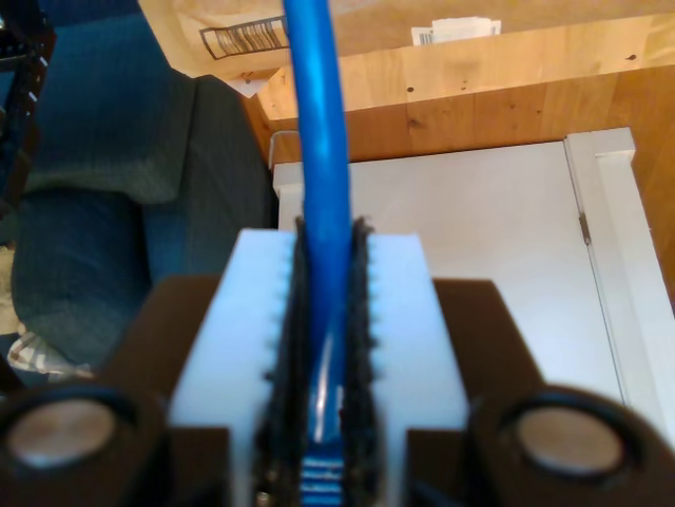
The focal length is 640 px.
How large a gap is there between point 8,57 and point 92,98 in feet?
2.074

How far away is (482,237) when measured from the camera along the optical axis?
6.601 feet

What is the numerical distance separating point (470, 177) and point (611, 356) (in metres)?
0.712

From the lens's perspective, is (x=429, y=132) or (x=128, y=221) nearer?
(x=128, y=221)

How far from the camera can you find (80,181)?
45.31 inches

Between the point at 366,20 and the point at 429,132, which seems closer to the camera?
the point at 366,20

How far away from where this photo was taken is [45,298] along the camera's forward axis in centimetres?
104.5

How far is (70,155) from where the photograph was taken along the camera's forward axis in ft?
3.739

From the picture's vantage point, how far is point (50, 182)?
1.151 m

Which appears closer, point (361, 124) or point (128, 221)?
point (128, 221)

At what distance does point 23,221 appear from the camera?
113.7 cm

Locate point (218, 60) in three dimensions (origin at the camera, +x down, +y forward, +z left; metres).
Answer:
(-0.173, 0.587, 0.115)

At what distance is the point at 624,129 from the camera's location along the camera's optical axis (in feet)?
6.925

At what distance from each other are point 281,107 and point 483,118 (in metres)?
1.415

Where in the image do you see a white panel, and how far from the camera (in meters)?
[475,265], 1.963 meters

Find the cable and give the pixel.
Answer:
(322,127)

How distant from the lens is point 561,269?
1915mm

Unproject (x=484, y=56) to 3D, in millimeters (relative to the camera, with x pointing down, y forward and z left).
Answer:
(-218, 722, -156)

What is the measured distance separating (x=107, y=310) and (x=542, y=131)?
155.4cm
